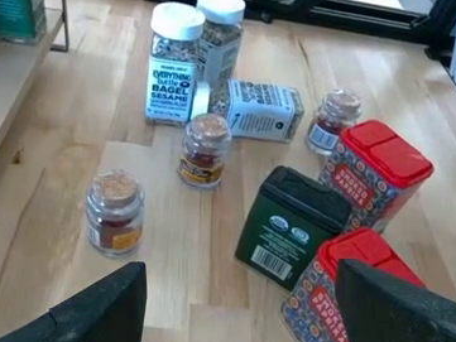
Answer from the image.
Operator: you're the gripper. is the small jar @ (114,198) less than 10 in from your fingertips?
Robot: Yep
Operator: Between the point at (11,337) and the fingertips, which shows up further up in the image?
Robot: The fingertips
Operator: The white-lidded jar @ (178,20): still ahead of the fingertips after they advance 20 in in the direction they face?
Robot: Nope
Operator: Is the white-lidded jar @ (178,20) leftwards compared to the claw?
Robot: Yep
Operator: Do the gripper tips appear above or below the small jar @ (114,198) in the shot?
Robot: Below
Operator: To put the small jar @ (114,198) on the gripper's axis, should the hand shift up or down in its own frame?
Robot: Down
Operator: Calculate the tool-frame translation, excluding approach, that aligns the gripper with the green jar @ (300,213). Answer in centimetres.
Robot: 5.4 cm right, then 3.8 cm down
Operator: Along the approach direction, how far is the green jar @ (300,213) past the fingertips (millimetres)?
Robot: 149 mm
